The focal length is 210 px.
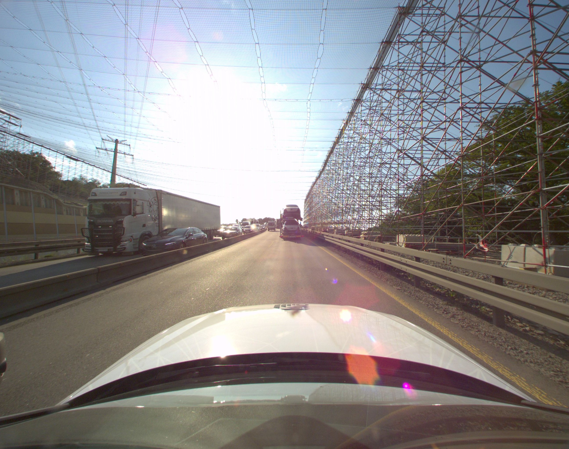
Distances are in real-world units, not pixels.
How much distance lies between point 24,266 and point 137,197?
515 cm

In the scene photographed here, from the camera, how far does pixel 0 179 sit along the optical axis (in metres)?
55.2

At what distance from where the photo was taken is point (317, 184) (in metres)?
63.6

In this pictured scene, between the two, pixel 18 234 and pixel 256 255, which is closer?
pixel 256 255

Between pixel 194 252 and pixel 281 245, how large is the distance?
6.58 meters

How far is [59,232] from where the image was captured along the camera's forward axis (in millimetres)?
52471

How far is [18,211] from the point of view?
44486 mm

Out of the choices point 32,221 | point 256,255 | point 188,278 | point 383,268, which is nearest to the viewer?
point 188,278

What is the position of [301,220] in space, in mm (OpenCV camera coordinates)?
(1481, -318, 24361)

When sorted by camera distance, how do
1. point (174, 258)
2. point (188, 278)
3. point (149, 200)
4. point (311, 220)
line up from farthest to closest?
point (311, 220), point (149, 200), point (174, 258), point (188, 278)

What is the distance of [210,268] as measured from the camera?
25.1ft

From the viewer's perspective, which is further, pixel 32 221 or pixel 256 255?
pixel 32 221

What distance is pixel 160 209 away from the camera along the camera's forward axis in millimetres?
14102

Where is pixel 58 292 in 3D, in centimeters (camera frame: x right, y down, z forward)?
(-492, 147, 455)

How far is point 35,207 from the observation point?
48.7 metres

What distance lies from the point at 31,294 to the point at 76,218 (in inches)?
2962

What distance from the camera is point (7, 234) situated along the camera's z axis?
138 ft

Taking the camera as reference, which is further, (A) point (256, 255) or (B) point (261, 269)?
(A) point (256, 255)

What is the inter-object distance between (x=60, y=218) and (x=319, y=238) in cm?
6805

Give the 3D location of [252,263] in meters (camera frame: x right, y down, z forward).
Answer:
(-1.44, 1.61, 8.61)

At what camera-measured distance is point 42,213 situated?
4903 cm

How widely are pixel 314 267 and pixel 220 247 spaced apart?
9.28m

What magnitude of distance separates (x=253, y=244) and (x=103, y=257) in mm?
9122
